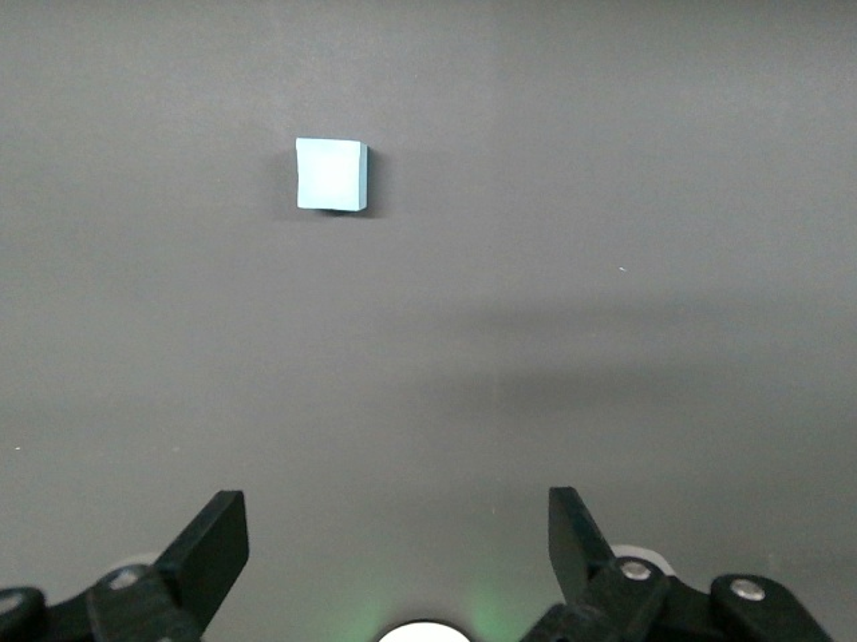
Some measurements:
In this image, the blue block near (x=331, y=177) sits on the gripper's left.
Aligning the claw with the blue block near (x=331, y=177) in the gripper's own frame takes 8.3cm left and 17.2cm up.
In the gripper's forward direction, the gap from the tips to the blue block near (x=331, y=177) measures 32.9cm.
